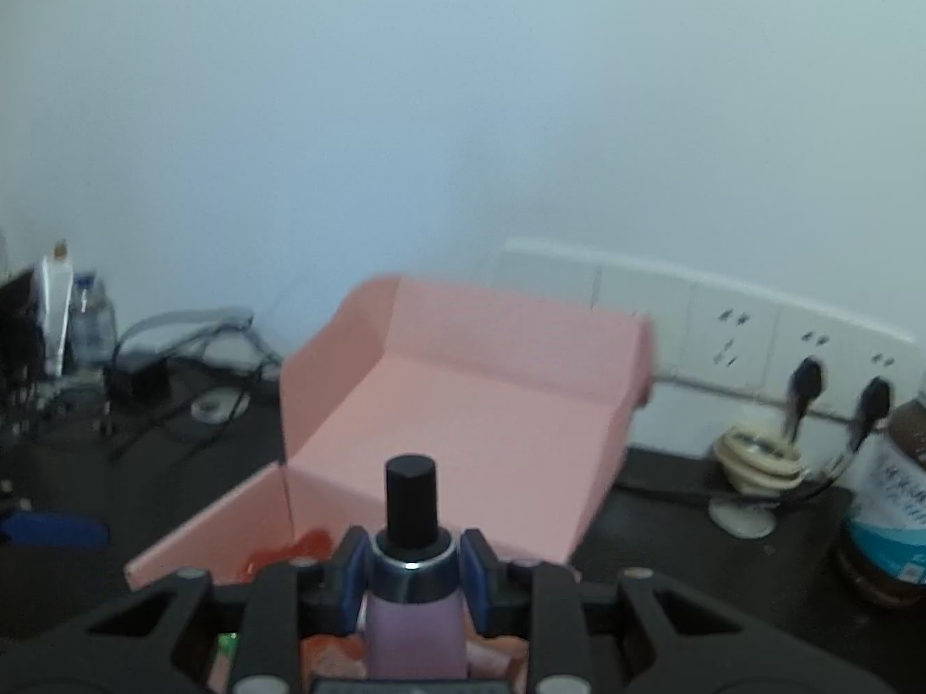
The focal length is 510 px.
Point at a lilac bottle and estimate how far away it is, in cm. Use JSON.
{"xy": [415, 632], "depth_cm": 12.4}
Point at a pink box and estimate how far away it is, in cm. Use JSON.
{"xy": [523, 392], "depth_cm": 29.7}
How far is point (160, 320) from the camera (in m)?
0.601
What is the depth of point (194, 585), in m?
0.086
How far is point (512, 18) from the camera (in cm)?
33.2
